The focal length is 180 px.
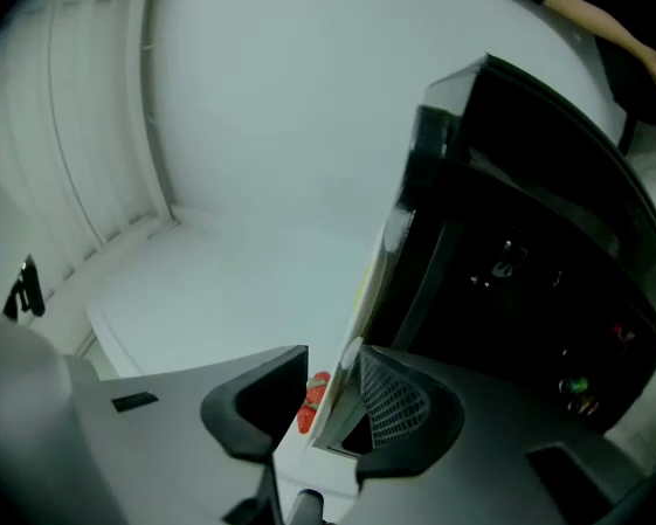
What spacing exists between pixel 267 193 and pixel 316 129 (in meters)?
0.414

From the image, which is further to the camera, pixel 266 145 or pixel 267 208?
pixel 267 208

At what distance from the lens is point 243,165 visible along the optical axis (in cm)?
81.5

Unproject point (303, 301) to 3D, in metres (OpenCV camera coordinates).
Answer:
(-0.118, 0.186, 0.842)

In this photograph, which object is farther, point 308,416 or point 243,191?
point 243,191

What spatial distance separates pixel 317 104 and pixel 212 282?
988mm

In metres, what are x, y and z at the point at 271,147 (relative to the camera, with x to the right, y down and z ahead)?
(-0.262, -0.527, 0.719)

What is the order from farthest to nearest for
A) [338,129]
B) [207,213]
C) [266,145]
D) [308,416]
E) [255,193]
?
[207,213] → [255,193] → [266,145] → [338,129] → [308,416]

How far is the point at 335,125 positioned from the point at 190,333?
1.088 meters

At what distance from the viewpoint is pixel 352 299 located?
2.790 feet

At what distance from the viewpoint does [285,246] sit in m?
1.031

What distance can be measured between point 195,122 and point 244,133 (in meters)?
0.392

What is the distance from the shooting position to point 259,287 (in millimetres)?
883

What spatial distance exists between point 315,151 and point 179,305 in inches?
39.32

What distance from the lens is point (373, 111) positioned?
1.693 ft

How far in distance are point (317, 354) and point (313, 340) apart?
0.062 meters

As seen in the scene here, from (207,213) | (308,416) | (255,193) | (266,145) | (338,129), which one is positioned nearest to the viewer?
(308,416)

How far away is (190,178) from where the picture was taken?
0.986 m

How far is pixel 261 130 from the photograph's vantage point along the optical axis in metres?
0.677

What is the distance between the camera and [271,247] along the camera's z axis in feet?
3.483

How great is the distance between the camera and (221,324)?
0.729m

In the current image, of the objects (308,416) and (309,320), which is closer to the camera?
(308,416)

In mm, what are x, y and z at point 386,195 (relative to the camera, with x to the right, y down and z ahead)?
(245, -281, 700)
